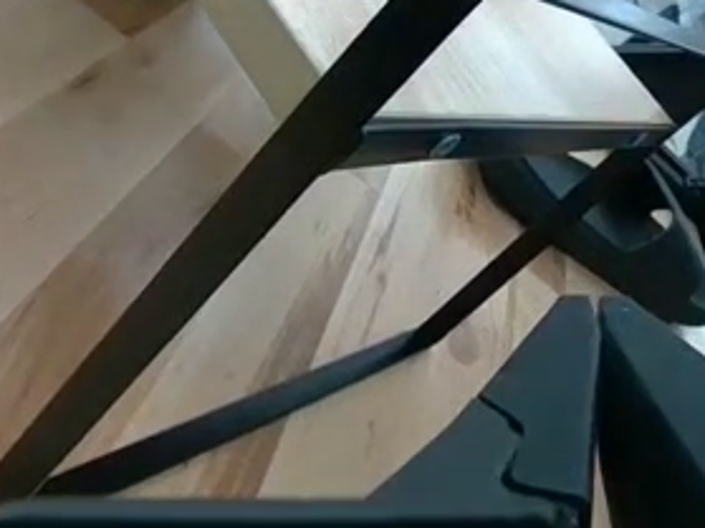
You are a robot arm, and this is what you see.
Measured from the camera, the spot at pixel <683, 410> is 6.8 cm away.
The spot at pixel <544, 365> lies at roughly 8.0 cm from the camera.
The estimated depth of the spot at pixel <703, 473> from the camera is 5.9 cm.
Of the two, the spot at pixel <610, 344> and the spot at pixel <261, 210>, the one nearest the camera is the spot at pixel <610, 344>.
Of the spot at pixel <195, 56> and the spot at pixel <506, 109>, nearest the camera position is the spot at pixel <506, 109>.
